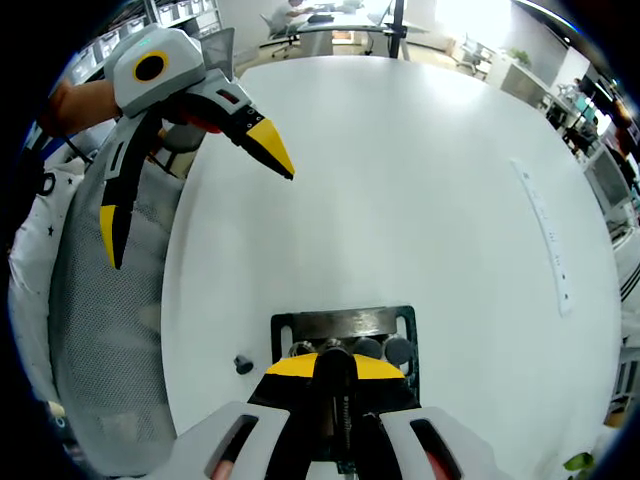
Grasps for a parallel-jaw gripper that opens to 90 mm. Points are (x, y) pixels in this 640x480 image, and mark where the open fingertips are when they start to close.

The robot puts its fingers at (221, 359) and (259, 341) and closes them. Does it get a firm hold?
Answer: No

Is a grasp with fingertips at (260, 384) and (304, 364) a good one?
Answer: No

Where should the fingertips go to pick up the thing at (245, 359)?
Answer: [[227, 372], [266, 354]]

